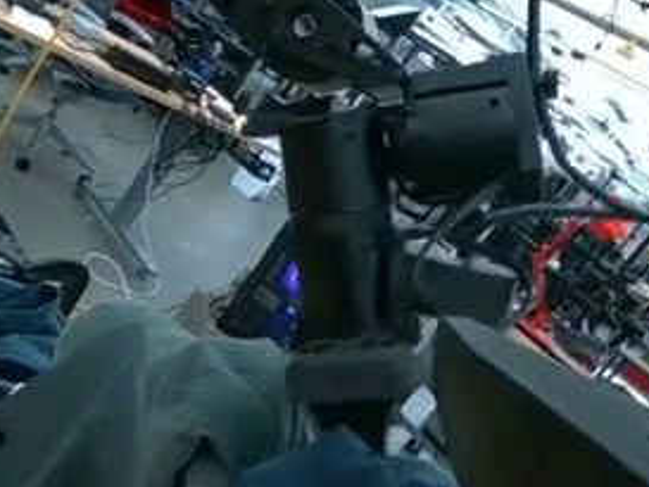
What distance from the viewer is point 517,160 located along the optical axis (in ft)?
1.283

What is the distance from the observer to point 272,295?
2.888 meters

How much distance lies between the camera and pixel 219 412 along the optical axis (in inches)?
15.83

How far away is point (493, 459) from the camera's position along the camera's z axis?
0.091 m

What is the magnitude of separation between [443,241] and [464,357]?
0.327m

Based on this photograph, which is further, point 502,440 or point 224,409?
point 224,409

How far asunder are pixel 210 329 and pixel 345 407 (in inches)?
100.74

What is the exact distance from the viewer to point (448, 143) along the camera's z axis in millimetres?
391

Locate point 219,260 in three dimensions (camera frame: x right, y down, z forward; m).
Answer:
(-0.564, 0.086, 4.001)

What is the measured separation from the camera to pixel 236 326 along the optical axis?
9.641ft

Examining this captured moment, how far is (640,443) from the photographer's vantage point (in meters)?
0.073

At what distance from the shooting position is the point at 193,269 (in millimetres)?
3691

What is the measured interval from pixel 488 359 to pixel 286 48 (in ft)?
1.058

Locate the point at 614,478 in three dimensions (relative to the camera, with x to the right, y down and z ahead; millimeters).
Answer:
(24, 20, 70)

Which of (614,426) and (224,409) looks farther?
(224,409)

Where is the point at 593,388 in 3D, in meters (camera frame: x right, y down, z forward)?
(0.028, 0.015, 0.086)

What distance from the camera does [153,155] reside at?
10.877 feet

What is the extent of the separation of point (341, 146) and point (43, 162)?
3470 millimetres

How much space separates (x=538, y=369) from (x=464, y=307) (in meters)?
0.333

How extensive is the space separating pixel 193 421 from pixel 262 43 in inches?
8.05
